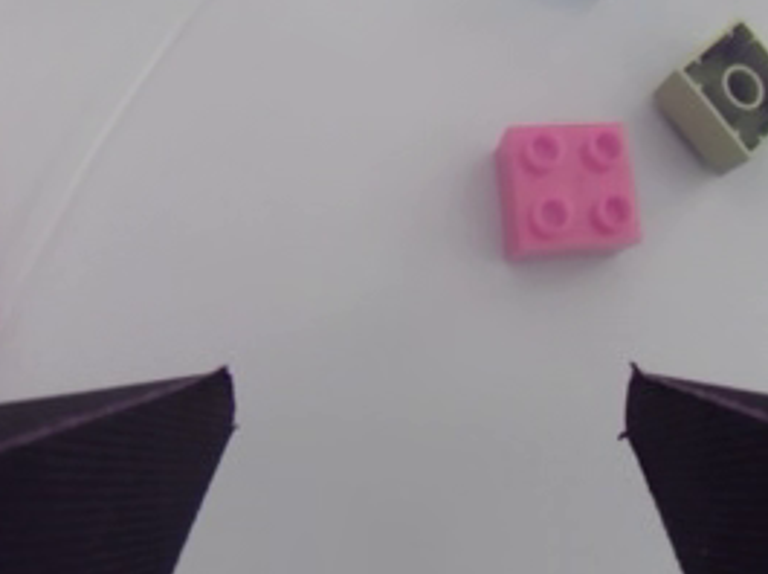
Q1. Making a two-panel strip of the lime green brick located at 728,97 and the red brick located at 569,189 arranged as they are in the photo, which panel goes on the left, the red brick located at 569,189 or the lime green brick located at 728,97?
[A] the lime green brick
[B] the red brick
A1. B

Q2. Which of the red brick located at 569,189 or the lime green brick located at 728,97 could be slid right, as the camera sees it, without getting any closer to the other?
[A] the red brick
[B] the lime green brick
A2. B

